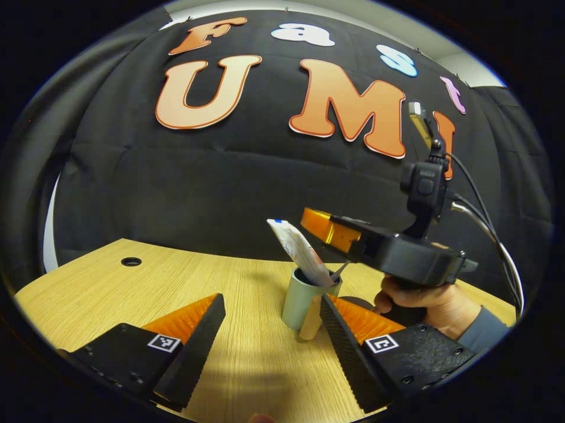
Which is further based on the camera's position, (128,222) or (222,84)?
(128,222)

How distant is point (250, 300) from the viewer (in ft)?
1.084

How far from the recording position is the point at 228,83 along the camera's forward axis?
402 mm

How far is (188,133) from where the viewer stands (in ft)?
1.408

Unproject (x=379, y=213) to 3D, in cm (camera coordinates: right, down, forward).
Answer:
(31.6, 0.5, 55.3)

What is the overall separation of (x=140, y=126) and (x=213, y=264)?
53.3 centimetres

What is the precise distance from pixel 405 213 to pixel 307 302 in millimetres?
524

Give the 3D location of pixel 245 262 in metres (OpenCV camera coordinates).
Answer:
(-0.104, 0.166, 0.514)

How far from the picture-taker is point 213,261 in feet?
1.573

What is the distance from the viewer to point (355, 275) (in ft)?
1.592

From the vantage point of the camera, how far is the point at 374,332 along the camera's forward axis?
0.255 feet

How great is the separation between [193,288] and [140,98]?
2.191ft

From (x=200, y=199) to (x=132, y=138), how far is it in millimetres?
332

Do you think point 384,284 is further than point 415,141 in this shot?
No

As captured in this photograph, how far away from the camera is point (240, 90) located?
412 millimetres

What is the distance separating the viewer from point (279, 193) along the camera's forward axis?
1.659 ft

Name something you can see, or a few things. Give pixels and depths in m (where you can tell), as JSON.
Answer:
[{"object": "dark coaster", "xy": [364, 304]}, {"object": "toothpaste", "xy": [299, 254]}, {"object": "toothbrush", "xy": [339, 271]}, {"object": "wooden desktop", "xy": [128, 288], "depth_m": 0.255}, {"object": "cup", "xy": [300, 299], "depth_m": 0.244}]

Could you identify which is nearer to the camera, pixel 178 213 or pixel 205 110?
pixel 205 110
